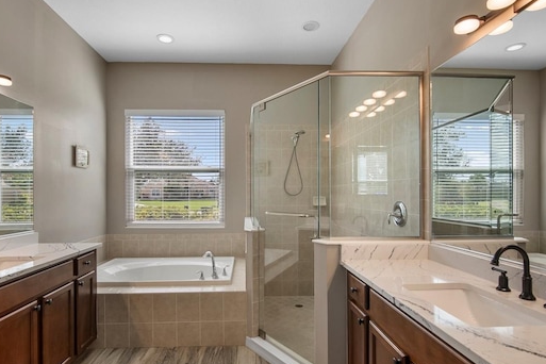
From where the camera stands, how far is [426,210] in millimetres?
1895

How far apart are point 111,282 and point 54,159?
46.7 inches

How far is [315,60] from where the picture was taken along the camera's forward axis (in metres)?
3.62

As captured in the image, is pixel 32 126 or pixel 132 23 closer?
pixel 32 126

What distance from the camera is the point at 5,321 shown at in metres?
1.37

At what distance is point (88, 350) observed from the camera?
7.50ft

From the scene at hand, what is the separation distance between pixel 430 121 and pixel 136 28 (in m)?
2.66

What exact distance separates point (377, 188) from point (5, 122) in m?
2.72

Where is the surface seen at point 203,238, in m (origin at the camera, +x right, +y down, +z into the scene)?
(-0.83, 0.68, 3.54)

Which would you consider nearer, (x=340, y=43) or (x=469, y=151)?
(x=469, y=151)

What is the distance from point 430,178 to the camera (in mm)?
1867

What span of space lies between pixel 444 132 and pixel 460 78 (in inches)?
11.3

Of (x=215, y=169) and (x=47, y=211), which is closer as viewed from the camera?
(x=47, y=211)

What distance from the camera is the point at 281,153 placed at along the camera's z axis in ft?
9.07

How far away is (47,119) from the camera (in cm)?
249

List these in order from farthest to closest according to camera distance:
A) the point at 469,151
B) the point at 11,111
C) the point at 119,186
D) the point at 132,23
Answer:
the point at 119,186 → the point at 132,23 → the point at 11,111 → the point at 469,151

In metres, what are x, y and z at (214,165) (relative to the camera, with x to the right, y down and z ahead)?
(-0.72, -0.19, 3.68)

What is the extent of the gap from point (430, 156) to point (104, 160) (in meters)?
3.33

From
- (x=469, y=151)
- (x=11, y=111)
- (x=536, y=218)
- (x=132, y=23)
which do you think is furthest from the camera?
(x=132, y=23)

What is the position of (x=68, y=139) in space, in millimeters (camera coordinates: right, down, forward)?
(-1928, -392, 2776)

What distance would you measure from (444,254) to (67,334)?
2379mm

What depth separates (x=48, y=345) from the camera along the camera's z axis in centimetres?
167

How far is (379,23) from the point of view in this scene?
2.50 metres
